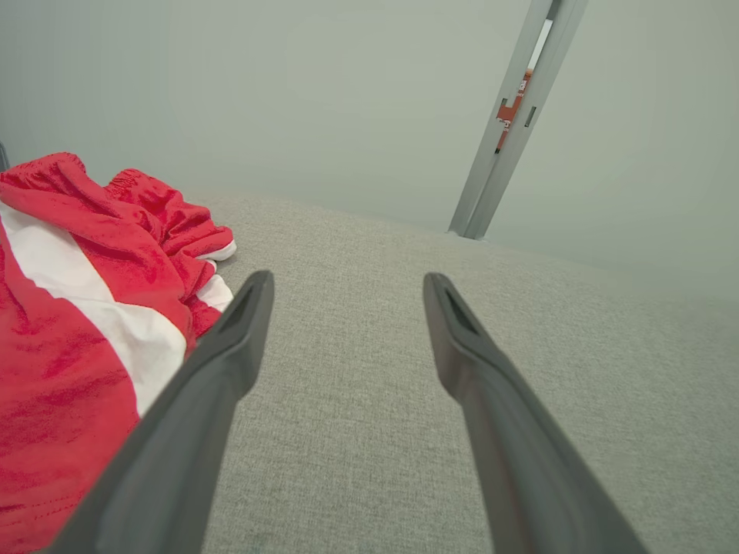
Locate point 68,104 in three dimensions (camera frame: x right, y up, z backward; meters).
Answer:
(-0.583, 0.336, -0.656)

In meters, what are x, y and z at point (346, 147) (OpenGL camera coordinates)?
(-0.042, 0.245, -0.700)

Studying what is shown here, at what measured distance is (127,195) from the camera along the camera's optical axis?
295 mm

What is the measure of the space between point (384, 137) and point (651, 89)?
0.451 metres

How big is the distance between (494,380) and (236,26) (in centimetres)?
72.6

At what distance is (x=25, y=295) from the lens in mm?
193

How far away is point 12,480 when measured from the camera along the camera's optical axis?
142 mm

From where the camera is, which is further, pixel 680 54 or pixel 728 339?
pixel 680 54

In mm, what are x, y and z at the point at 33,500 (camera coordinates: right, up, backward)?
(-138, -93, -140)

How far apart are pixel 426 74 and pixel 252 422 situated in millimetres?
625

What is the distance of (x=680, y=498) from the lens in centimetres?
22.8

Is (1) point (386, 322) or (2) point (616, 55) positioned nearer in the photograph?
(1) point (386, 322)

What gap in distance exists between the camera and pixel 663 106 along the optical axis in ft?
2.153

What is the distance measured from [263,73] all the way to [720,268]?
3.261 feet

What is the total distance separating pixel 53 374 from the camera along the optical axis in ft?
0.557

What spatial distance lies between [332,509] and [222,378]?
0.143 metres

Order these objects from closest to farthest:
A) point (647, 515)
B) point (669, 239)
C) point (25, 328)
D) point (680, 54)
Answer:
point (25, 328) < point (647, 515) < point (680, 54) < point (669, 239)

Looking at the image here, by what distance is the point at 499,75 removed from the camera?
634 mm

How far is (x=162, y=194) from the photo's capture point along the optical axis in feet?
1.008

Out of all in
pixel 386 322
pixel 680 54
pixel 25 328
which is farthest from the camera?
pixel 680 54

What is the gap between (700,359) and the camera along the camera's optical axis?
34.8 centimetres

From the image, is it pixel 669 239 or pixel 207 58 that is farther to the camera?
pixel 669 239

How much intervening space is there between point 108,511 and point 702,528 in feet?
0.973
